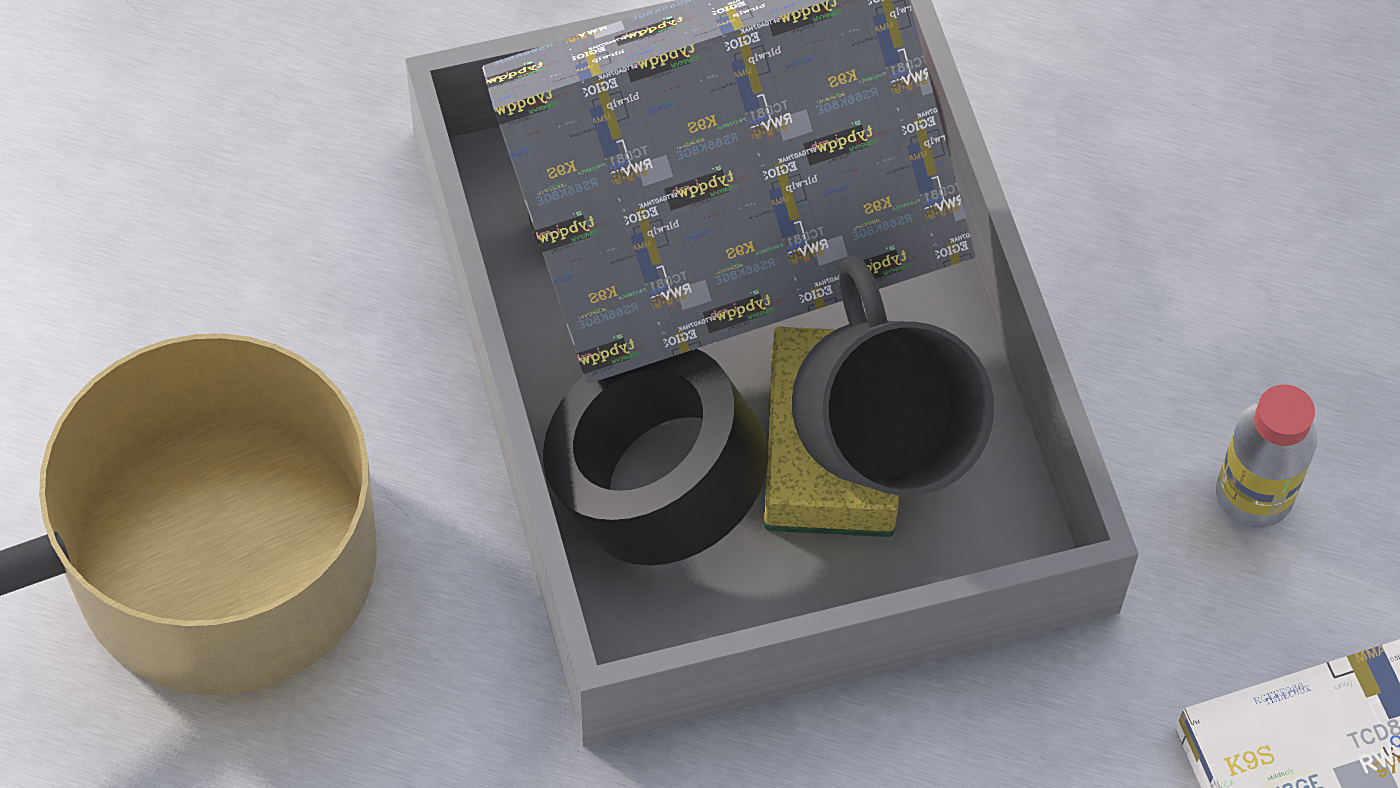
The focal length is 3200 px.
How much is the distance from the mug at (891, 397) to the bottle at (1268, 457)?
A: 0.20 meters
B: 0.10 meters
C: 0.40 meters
A
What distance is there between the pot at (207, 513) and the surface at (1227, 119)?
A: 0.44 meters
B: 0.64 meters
B
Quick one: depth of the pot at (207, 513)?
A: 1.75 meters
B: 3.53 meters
A
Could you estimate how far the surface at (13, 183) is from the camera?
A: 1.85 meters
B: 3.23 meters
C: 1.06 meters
A
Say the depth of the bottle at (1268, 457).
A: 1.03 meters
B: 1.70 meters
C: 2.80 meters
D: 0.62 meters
B
